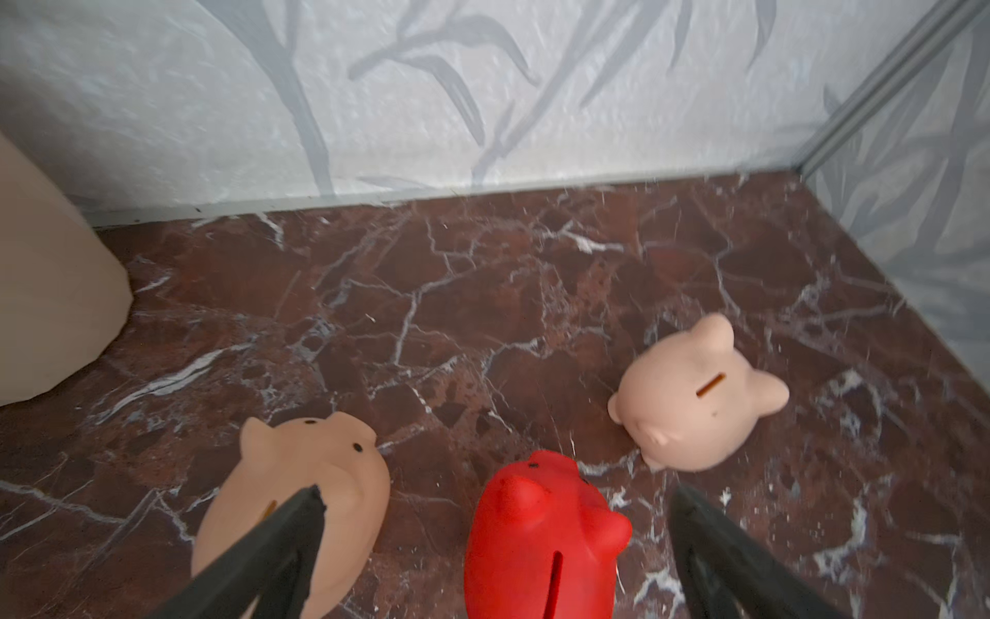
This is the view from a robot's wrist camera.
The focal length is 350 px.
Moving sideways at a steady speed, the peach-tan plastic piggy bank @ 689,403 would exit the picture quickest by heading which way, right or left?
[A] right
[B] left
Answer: [A]
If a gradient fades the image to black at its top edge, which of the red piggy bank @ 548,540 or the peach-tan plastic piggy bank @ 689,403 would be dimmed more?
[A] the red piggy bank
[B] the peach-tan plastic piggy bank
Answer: [B]
